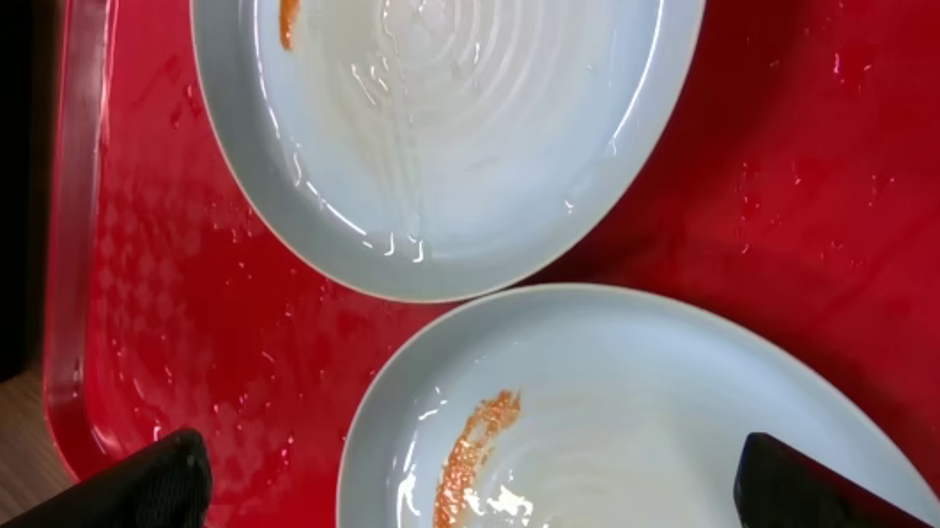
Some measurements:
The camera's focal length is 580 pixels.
In image space, the end effector points at the red tray @ (829, 213) after moving up.
In the left-right direction, the plate @ (616, 388) is displaced from the claw by 1.7 inches right.
Along the tool axis, the red tray @ (829, 213) sits beyond the tool tip by 2.6 inches.
Looking through the camera, the plate @ (616, 388) is about 6.8 inches away.
The left/right gap between the gripper fingers and the red tray @ (829, 213) measures 3.6 inches right.
